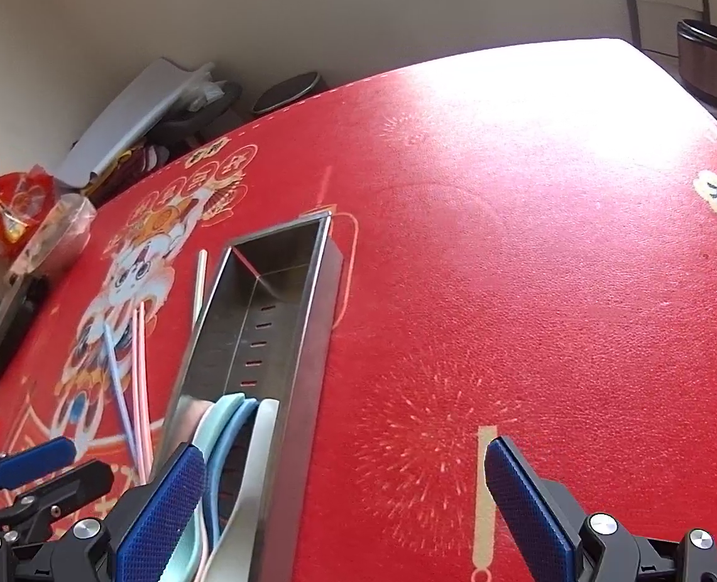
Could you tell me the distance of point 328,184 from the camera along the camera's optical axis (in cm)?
37.0

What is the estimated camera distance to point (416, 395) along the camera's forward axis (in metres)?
0.205

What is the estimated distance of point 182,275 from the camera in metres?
0.386

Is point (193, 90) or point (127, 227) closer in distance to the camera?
point (127, 227)

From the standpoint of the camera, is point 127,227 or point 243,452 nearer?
point 243,452

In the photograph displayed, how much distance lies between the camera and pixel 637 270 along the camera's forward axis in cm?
19.4

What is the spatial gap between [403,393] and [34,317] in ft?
2.578

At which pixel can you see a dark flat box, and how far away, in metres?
(12,325), 0.544 metres

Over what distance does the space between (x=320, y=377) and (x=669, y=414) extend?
200 millimetres

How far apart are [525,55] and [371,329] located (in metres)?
0.441

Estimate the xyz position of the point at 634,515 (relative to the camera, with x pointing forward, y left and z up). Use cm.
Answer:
(12.1, -12.9, -9.5)

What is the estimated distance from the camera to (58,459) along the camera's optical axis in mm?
160

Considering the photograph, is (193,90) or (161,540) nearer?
(161,540)

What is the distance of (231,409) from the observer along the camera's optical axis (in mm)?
220

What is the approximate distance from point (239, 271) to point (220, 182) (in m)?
0.251

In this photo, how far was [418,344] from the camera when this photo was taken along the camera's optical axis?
0.736 feet

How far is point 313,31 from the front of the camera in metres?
1.044

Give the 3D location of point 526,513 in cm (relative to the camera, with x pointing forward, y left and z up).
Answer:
(7.9, -4.3, -5.4)
